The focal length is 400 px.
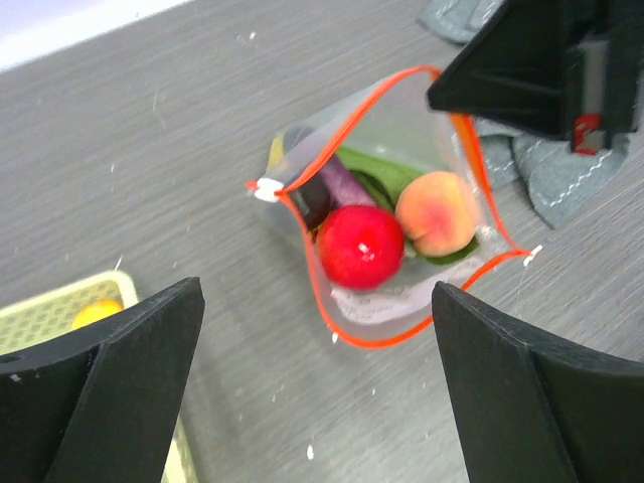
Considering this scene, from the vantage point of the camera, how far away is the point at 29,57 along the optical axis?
51.6 centimetres

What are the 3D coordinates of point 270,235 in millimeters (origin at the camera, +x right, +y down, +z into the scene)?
(-57, -8, 433)

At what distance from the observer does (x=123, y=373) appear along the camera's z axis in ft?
0.29

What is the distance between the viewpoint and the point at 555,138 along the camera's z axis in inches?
6.99

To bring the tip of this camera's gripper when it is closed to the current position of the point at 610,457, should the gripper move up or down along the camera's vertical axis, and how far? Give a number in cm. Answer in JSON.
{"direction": "down", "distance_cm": 1.7}

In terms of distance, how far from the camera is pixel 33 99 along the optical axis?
0.49 m

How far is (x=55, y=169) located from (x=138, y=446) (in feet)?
1.53

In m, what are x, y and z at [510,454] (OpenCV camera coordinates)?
(0.042, 0.048, 0.088)

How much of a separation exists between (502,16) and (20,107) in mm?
561

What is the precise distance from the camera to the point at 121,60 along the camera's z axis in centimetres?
51.8

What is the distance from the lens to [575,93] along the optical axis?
14.8 centimetres

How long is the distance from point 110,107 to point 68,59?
0.339 feet

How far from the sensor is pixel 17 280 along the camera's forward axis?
0.41 meters

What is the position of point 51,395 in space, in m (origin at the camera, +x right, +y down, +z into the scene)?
(-0.046, 0.026, 0.066)

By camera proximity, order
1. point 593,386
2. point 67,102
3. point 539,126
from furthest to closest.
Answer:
1. point 67,102
2. point 539,126
3. point 593,386

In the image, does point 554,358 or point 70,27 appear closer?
point 554,358

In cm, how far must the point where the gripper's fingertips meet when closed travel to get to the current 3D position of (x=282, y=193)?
10.5

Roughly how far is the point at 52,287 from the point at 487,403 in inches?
17.43

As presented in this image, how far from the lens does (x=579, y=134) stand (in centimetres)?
15.8

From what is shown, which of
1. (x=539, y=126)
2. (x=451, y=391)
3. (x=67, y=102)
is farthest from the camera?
(x=67, y=102)

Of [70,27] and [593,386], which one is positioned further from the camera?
[70,27]

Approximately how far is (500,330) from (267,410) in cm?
32.0

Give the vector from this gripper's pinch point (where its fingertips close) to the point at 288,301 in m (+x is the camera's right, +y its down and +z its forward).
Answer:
(-0.033, 0.043, 0.258)

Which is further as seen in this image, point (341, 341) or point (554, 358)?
point (341, 341)

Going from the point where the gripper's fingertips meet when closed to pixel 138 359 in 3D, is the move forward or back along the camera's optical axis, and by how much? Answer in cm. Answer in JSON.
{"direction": "back", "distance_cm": 5.2}

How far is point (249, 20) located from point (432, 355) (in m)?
0.50

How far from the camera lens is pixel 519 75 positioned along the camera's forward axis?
0.581ft
